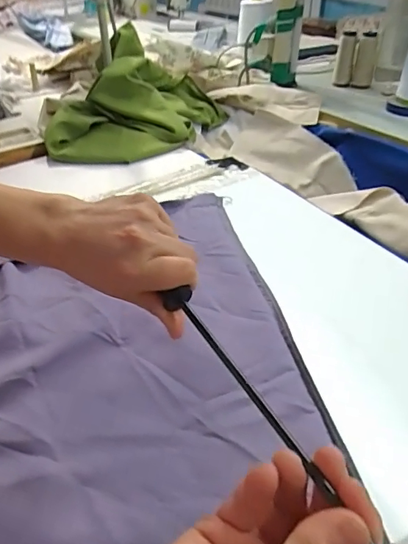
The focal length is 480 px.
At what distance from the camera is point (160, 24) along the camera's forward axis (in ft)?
5.582

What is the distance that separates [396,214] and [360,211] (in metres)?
0.048

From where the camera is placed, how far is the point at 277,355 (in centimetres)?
46.2

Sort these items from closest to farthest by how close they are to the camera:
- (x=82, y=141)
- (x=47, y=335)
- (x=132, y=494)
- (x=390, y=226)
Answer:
1. (x=132, y=494)
2. (x=47, y=335)
3. (x=390, y=226)
4. (x=82, y=141)

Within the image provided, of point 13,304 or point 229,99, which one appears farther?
point 229,99

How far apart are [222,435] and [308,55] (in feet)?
3.675

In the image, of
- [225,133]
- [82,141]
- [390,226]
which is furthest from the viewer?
[225,133]

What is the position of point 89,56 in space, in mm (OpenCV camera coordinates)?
(-261, -494, 1015)

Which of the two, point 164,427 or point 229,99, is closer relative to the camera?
point 164,427

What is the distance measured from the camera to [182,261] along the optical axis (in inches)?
12.58

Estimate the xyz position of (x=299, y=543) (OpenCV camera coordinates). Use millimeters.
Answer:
(40, 119, 236)

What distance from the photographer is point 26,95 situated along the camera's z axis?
1.045 metres

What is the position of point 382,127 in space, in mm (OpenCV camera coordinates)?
(309, -260, 871)

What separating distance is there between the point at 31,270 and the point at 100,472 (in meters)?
0.274

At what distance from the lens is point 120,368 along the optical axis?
17.85 inches

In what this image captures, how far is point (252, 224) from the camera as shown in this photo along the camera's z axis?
27.43 inches

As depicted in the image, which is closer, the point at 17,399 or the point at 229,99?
the point at 17,399

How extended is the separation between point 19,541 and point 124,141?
0.646m

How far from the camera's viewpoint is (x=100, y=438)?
40.3 centimetres

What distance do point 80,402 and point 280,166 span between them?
642 millimetres

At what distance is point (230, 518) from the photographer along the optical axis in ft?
0.873

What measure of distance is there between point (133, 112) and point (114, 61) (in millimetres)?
112

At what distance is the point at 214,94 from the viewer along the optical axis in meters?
0.986
